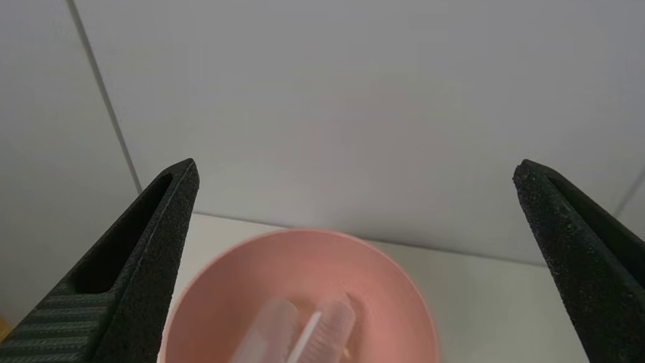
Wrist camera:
> Where in the image can you see a pink bowl? Write 'null' for anything that's not in the picture.
391,310
